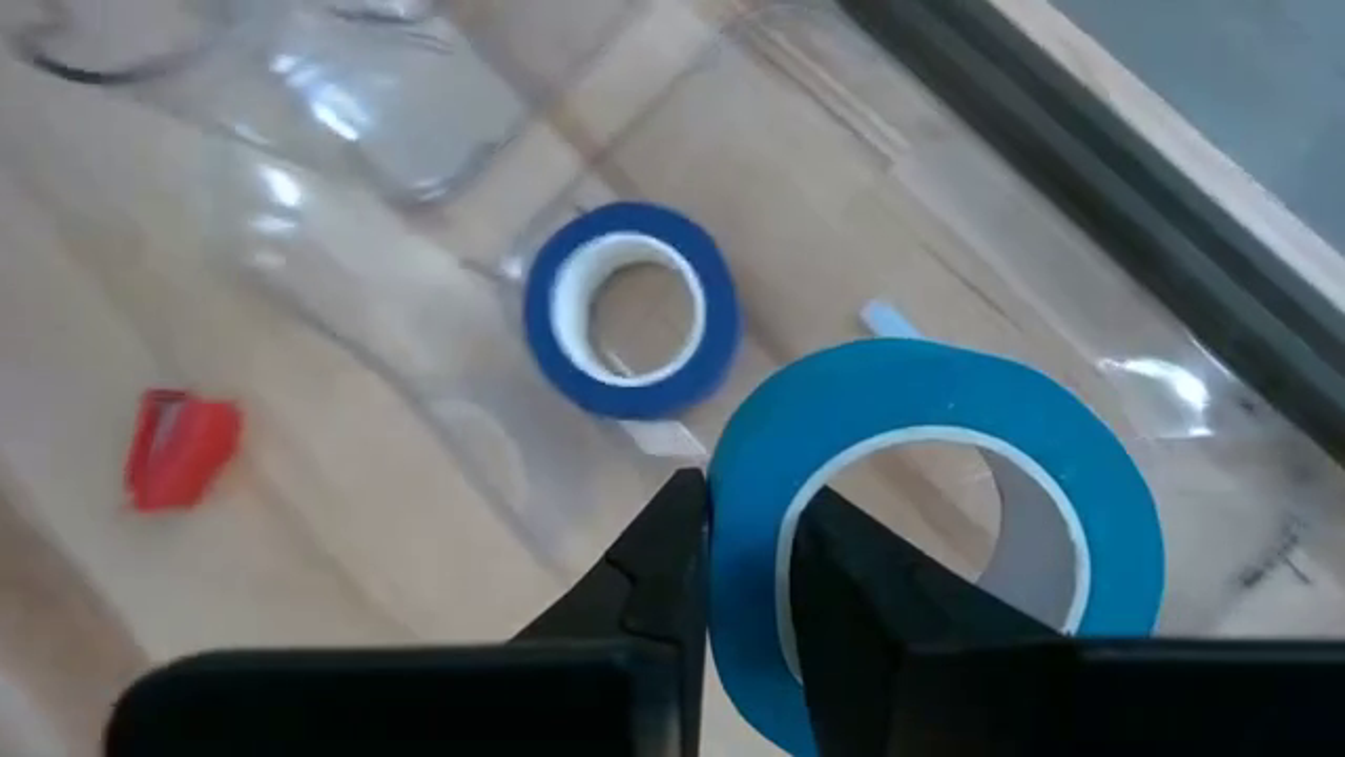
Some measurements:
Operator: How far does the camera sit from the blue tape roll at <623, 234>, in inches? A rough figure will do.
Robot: 8in
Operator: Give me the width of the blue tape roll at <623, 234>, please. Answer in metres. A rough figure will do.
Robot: 0.06m
